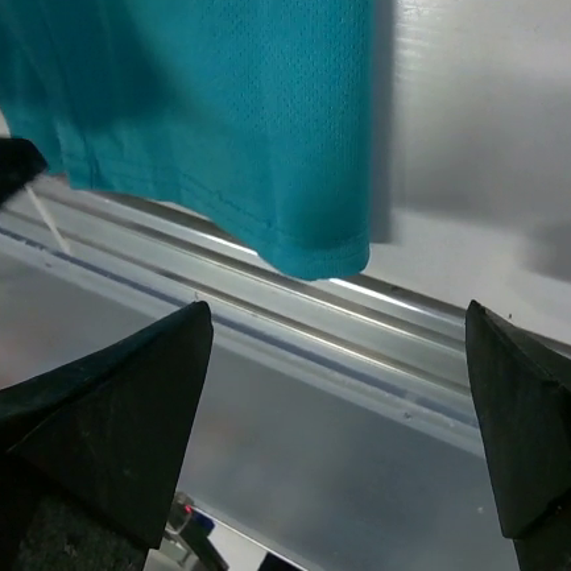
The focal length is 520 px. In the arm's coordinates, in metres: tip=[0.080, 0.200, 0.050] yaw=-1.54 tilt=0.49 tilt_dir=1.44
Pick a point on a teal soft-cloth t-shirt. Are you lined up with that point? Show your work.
Teal soft-cloth t-shirt: pixel (190, 73)
Spot straight below the gripper: (395, 230)
Offset right in the picture ≈ -0.064 m
Offset up in the picture ≈ 0.047 m
Picture right, in the arm's axes = (cos(yaw), sin(yaw)) = (cos(-1.54), sin(-1.54)) = (0.031, -1.000)
Picture up, in the arm's axes = (-sin(yaw), cos(yaw)) = (1.000, 0.031)
Move = offset right × picture right + offset up × picture up = -0.064 × (0.031, -1.000) + 0.047 × (1.000, 0.031) = (0.045, 0.065) m
Goal = tip + move = (0.080, 0.200) + (0.045, 0.065) = (0.125, 0.265) m
Length of the move = √(0.045² + 0.065²) = 0.079 m
Lined up (within 0.02 m)? 0.079 ≥ 0.02, so no
